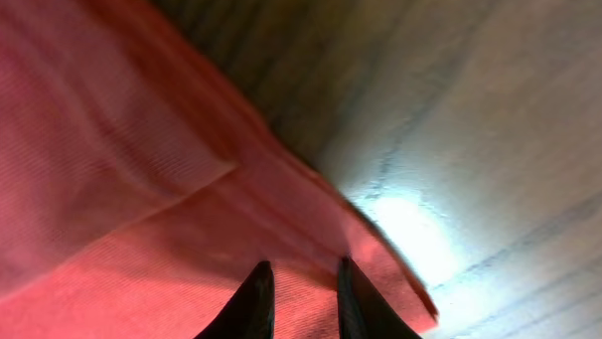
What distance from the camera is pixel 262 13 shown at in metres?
0.071

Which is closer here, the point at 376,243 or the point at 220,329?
the point at 220,329

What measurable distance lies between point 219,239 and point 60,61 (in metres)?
0.057

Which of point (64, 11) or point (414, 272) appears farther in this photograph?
point (414, 272)

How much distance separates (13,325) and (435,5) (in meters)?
0.154

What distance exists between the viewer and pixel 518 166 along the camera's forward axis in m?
0.088

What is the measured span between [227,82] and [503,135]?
0.072m

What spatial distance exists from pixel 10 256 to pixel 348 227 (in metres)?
0.097

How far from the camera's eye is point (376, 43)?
74 mm

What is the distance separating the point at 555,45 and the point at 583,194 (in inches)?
1.79

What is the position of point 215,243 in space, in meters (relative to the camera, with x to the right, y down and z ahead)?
(-0.025, 0.021, 0.093)

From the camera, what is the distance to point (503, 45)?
75 millimetres

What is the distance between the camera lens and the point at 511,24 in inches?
2.89

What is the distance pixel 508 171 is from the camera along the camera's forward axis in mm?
88

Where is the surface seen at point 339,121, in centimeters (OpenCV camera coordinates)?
(1.0, -1.2, 8.1)

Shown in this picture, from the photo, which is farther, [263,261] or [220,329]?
[263,261]

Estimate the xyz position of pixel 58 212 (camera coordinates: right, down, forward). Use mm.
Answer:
(-65, 12, 87)

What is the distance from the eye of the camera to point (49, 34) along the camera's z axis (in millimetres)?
71

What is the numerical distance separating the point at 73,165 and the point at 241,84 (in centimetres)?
4.8

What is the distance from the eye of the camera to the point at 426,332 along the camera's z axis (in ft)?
0.366

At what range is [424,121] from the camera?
0.268 ft
